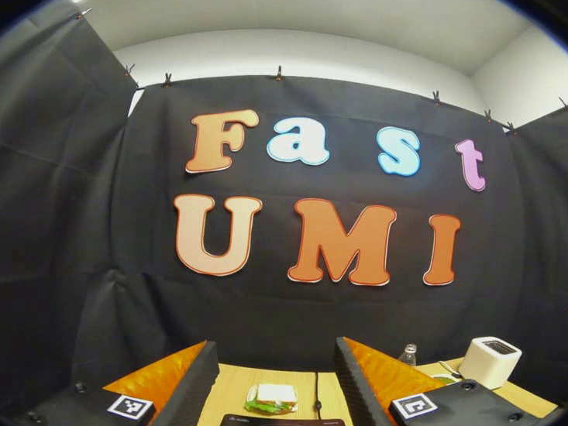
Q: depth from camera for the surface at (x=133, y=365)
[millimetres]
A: I'd say 651 millimetres.
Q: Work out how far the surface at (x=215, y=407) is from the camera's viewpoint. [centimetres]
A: The depth is 43.0 centimetres.
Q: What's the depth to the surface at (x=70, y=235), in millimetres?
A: It's 528 millimetres away.
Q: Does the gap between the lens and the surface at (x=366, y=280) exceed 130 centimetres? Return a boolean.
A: false
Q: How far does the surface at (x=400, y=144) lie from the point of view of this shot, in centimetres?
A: About 81.1 centimetres from the camera.
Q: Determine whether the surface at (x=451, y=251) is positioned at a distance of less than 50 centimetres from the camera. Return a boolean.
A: false
